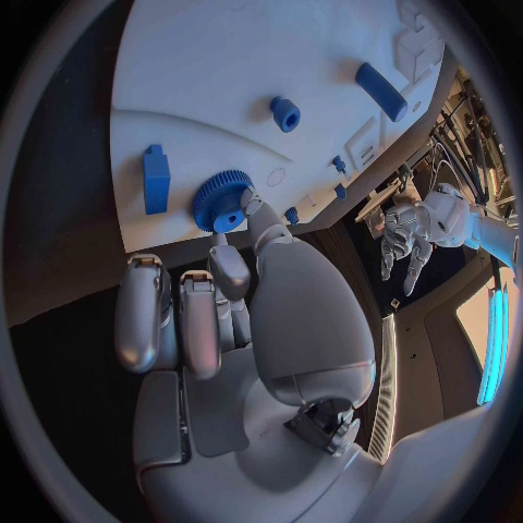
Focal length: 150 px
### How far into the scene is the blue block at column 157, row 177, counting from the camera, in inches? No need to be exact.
2 in.

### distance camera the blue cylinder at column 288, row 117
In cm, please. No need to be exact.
6 cm.

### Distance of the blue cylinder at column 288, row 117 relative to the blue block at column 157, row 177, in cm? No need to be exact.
6 cm.

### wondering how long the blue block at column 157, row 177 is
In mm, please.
30 mm.

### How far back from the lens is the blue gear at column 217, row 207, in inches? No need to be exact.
4 in.

